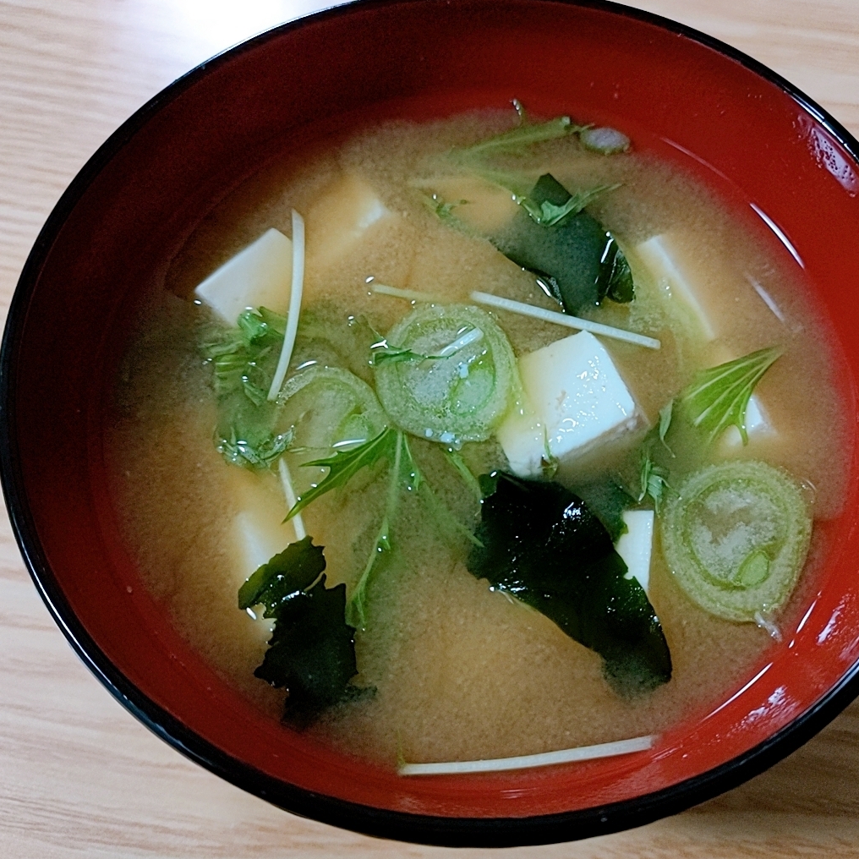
- longest dimension the white tofu @ 256,527
- 2.0 centimetres
- For the log: distance between the dark green seaweed piece @ 571,577 and the white tofu @ 256,527?
- 3.9 centimetres
